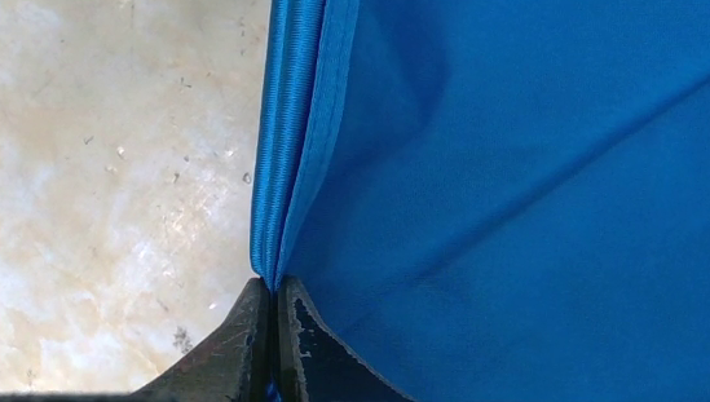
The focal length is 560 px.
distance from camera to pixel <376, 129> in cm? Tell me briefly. 16.1cm, roughly.
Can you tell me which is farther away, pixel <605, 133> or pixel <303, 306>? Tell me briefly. Pixel <605, 133> lies farther out.
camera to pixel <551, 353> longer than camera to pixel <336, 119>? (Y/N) Y
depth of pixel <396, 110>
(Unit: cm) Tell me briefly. Roughly 16.2cm from the viewpoint.
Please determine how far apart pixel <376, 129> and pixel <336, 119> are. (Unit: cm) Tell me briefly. About 1.5cm.
